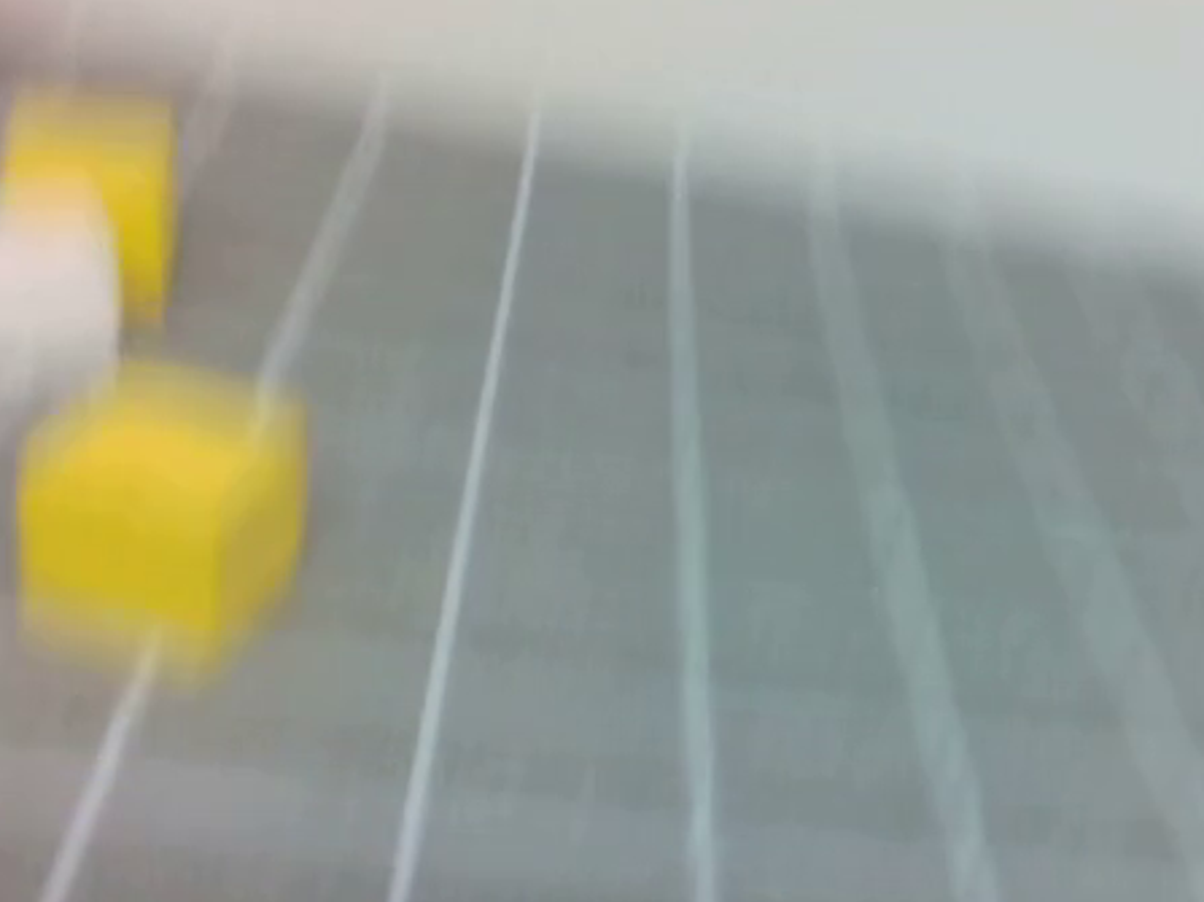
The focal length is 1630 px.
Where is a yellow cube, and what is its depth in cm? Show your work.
Position in the image: (162, 512)
Edges: (20, 478), (299, 551)
Size in pixels = sqrt((299 - 20)**2 + (551 - 478)**2) = 288 px
Actual size ~ 5.0 cm
Distance from the camera = focal length * actual size / size in pixels = 1630 * 5.0 / 288 = 28.3 cm
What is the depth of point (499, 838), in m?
0.277
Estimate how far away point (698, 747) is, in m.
0.310
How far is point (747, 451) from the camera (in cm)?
41.5
